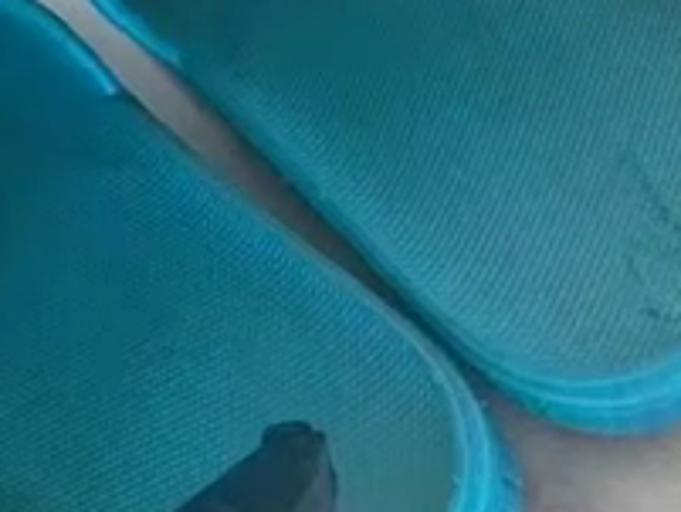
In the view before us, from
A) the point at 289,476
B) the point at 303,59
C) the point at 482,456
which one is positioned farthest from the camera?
the point at 303,59

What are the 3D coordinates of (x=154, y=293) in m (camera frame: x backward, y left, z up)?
(-0.221, 0.036, -0.008)

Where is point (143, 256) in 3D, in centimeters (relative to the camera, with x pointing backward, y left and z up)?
(-22.5, 3.9, 0.0)

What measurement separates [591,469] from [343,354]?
0.052 meters

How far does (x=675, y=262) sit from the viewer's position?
0.183 m

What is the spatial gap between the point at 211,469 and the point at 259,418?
0.013 m

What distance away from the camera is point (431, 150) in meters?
0.212

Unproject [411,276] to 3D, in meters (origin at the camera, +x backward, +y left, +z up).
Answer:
(-0.203, -0.014, -0.004)

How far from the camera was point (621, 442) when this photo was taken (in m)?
0.202

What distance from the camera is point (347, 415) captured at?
196 millimetres

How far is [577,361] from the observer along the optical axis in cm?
18.3

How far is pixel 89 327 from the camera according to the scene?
0.224 m

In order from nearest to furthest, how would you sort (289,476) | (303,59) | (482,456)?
1. (289,476)
2. (482,456)
3. (303,59)

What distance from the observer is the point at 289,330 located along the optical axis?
0.207m

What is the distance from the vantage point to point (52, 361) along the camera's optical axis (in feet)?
0.735

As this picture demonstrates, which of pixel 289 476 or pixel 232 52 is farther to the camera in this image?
pixel 232 52

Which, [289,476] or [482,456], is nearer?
[289,476]

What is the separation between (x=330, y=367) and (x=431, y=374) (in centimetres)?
2.0

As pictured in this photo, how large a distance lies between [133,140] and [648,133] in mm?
107

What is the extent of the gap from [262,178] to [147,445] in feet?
0.223

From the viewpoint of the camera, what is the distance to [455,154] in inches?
8.27

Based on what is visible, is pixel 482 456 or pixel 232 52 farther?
pixel 232 52

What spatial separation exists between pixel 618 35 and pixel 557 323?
0.059m
